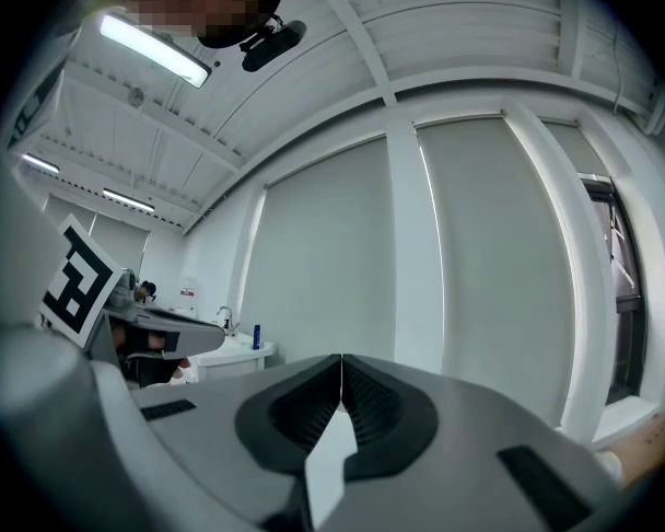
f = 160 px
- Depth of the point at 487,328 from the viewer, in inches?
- 22.6 inches
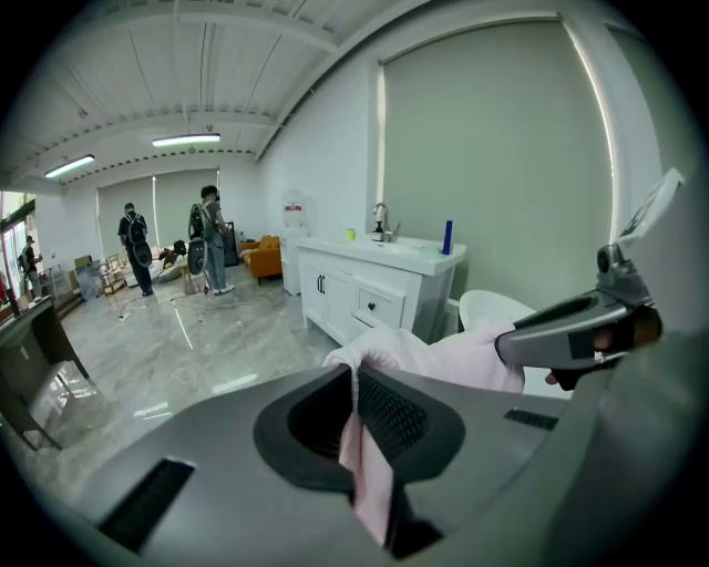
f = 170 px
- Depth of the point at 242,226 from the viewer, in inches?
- 157.9 inches
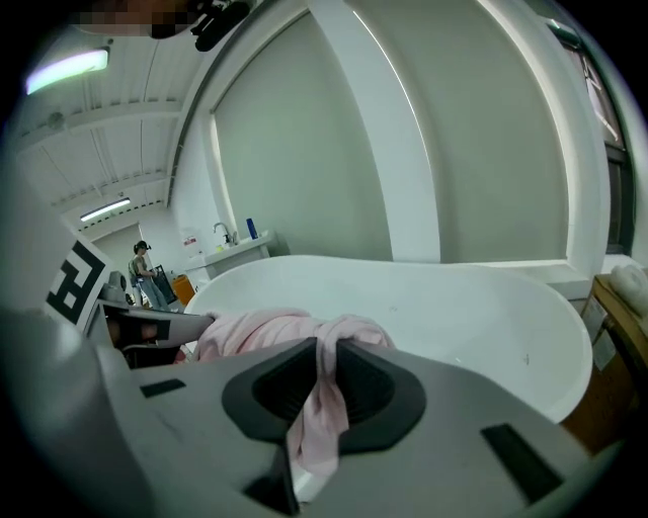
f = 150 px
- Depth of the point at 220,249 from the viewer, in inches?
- 59.9 inches
